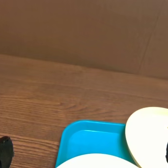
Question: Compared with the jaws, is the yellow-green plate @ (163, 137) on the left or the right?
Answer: right

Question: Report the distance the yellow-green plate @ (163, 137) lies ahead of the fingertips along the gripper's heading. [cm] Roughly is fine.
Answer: 17

